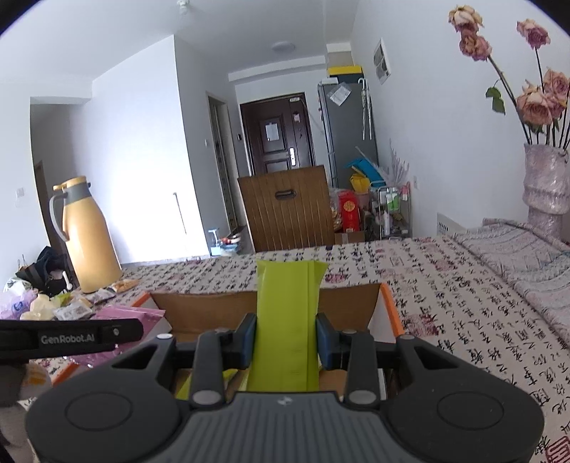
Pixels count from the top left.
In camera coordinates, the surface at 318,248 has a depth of 0.62 meters.
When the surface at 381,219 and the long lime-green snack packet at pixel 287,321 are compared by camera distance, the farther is the surface at 381,219.
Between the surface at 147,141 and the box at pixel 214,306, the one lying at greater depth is the surface at 147,141.
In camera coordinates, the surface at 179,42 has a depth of 2.09 meters.
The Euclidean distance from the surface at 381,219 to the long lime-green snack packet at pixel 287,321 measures 2.00 meters.
